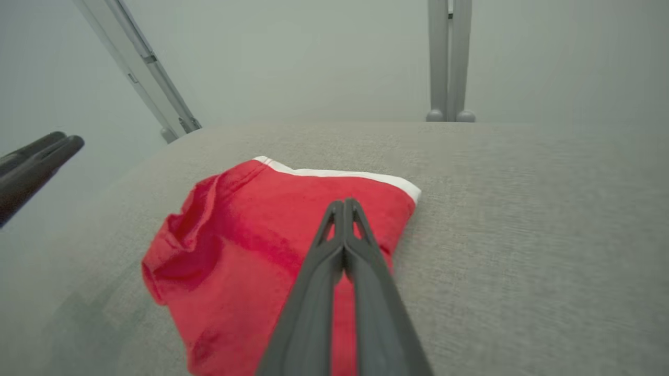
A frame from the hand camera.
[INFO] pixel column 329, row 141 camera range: 0.360 metres
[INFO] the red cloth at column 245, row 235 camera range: 0.184 metres
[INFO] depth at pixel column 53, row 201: 0.726 metres
